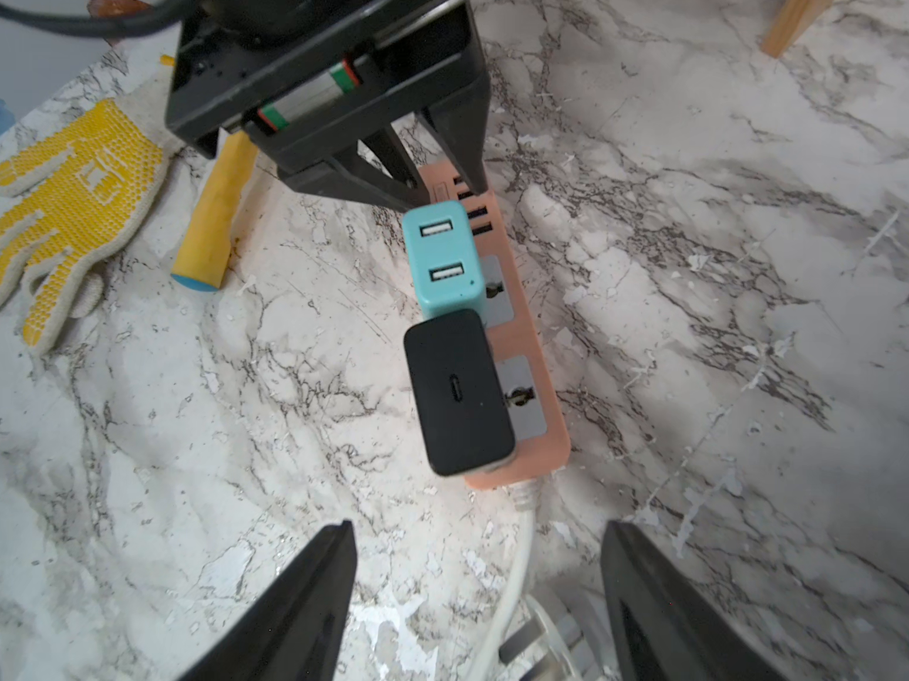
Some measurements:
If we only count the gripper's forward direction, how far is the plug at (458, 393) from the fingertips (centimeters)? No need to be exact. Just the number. 4
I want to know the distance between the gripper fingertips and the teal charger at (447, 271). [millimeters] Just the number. 85
